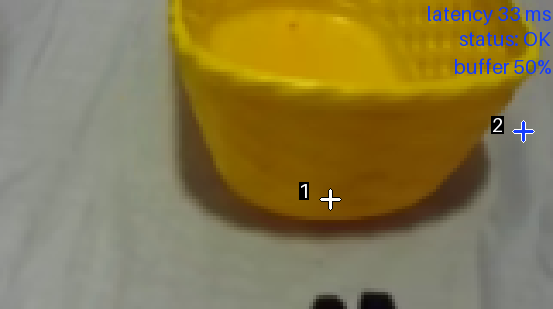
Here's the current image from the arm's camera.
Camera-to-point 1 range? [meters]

0.301

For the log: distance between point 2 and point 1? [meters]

0.165

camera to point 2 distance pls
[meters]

0.389

